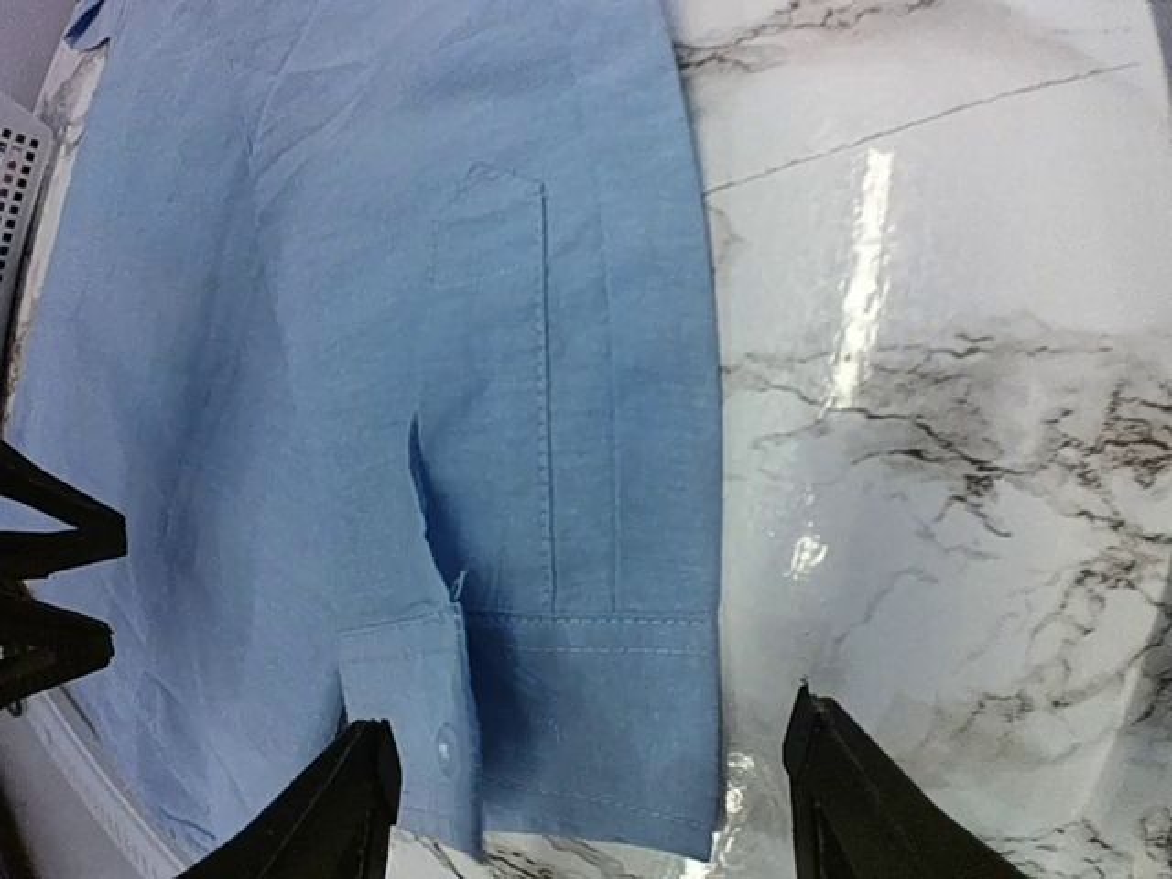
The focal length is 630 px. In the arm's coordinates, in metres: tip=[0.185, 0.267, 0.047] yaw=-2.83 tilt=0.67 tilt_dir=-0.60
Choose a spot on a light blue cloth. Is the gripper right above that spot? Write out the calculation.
Light blue cloth: pixel (372, 343)
Spot straight below the gripper: (654, 685)
Error right in the image ≈ -0.074 m
Error up in the image ≈ 0.081 m
Image right, in the arm's axes = (cos(yaw), sin(yaw)) = (cos(-2.83), sin(-2.83)) = (-0.952, -0.307)
Image up, in the arm's axes = (-sin(yaw), cos(yaw)) = (0.307, -0.952)
Move = error right * image right + error up * image up = -0.074 * (-0.952, -0.307) + 0.081 * (0.307, -0.952) = (0.095, -0.054) m
Target = tip + move = (0.185, 0.267) + (0.095, -0.054) = (0.280, 0.213) m
Distance to move = sqrt(0.095^2 + (-0.054)^2) = 0.109 m
Lined up (within 0.02 m)? 0.109 >= 0.02, so no
